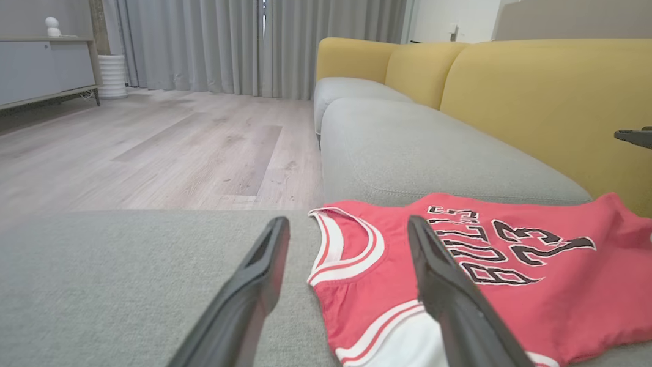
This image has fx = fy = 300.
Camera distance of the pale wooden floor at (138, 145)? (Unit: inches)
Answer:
65.7
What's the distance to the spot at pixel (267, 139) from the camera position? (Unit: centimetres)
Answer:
194.8
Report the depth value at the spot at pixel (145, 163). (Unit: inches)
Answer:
57.1
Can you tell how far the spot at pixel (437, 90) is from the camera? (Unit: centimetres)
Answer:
157.8
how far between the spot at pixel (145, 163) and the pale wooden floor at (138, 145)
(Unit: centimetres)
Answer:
29.2
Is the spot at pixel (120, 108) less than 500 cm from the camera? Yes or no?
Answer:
yes
